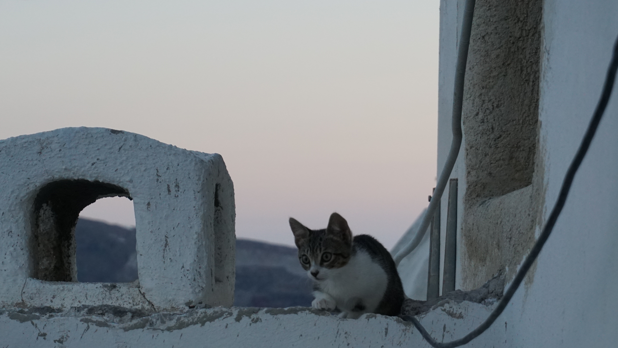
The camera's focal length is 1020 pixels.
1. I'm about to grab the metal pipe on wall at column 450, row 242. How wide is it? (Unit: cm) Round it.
3
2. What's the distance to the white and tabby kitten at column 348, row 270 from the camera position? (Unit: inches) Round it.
75
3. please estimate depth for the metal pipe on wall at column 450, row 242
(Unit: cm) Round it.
245
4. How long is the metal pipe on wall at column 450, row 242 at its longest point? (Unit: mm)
283
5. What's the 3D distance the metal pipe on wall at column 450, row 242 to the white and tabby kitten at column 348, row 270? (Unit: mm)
622
